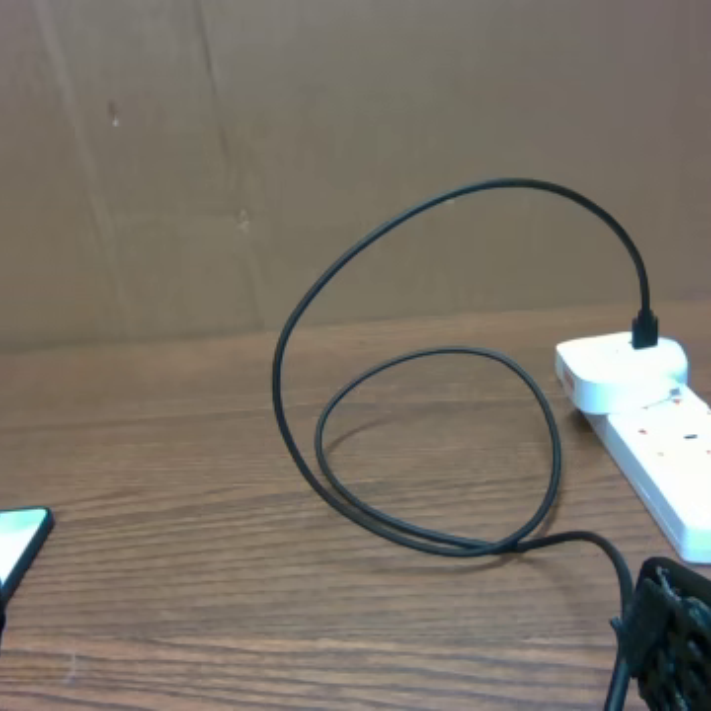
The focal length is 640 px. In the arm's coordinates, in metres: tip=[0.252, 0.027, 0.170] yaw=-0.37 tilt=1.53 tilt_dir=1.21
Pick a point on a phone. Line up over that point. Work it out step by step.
Phone: at (8, 532)
Going straight down, the gripper lands: below the picture
Error right in the picture ≈ -0.227 m
Error up in the picture ≈ 0.235 m
Picture right, in the arm's axes = (cos(yaw), sin(yaw)) = (cos(-0.37), sin(-0.37)) = (0.932, -0.362)
Picture up, in the arm's axes = (-sin(yaw), cos(yaw)) = (0.362, 0.932)
Move = error right × picture right + error up × picture up = -0.227 × (0.932, -0.362) + 0.235 × (0.362, 0.932) = (-0.126, 0.301) m
Target = tip + move = (0.252, 0.027) + (-0.126, 0.301) = (0.126, 0.328) m
Distance to move = √((-0.126)² + 0.301²) = 0.326 m
Lined up already (within 0.02 m)? 0.326 ≥ 0.02, so no
